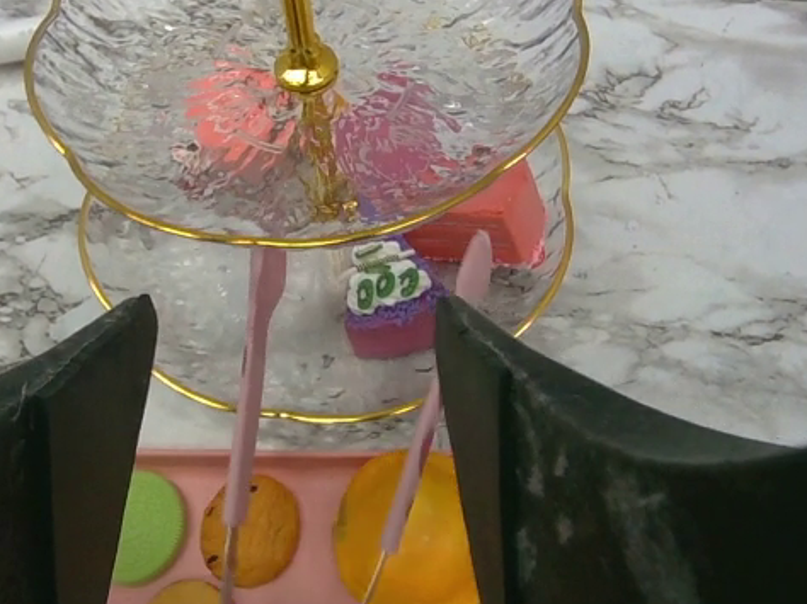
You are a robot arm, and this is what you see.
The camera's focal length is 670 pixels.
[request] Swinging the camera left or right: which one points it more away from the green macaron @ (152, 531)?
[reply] right
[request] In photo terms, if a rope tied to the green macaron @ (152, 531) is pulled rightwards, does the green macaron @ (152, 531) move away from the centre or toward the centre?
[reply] toward the centre
